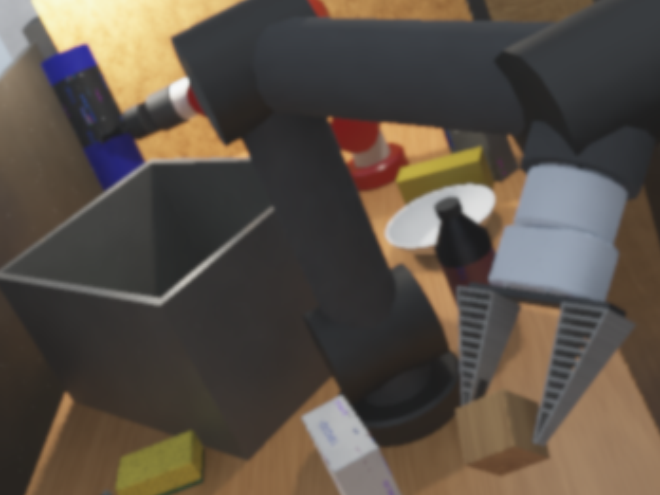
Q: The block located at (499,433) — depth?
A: 640 millimetres
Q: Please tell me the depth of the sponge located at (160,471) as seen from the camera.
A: 1094 millimetres
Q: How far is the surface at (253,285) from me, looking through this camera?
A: 1098 millimetres
